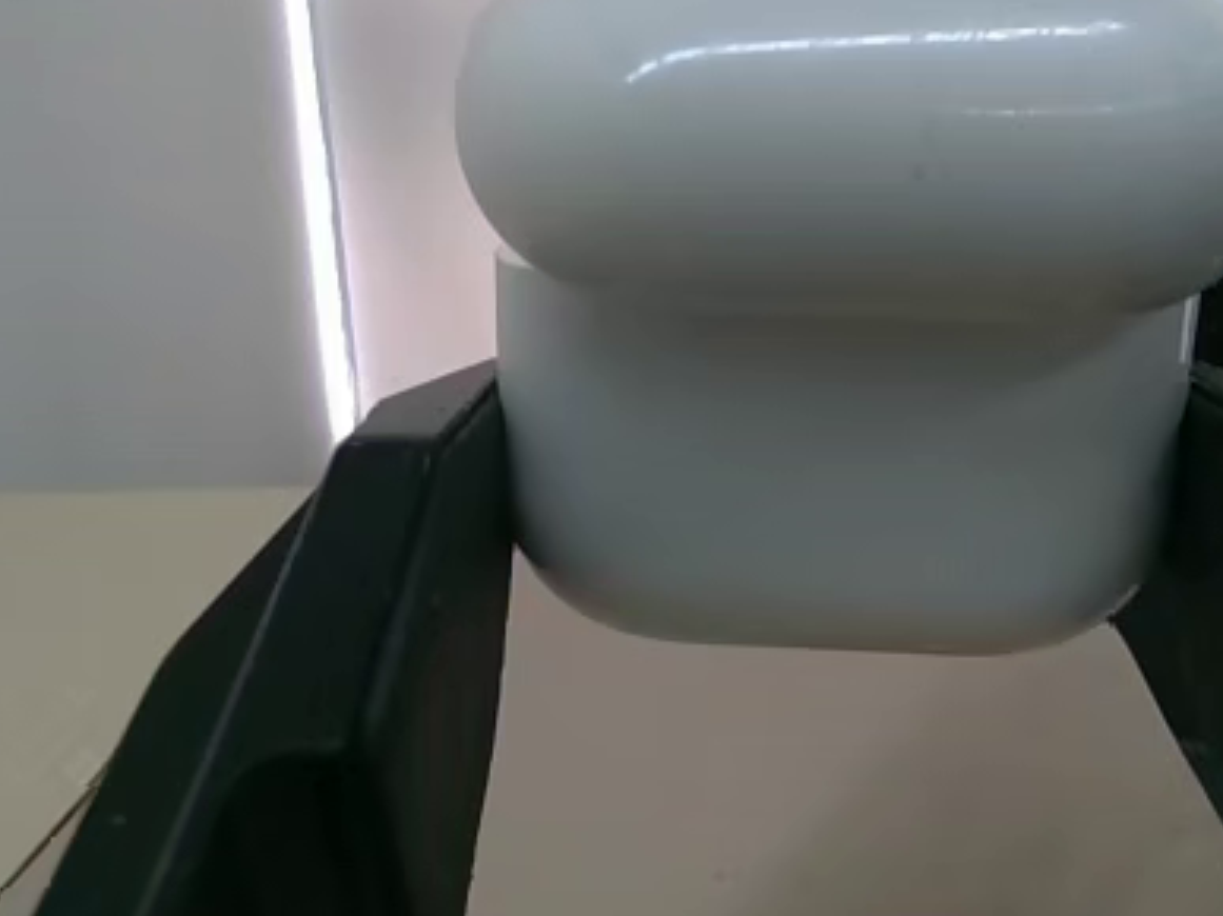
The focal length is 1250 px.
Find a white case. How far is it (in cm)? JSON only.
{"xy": [848, 336], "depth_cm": 8.4}
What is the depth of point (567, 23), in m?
0.076
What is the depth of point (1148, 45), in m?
0.072
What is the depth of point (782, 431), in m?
0.086
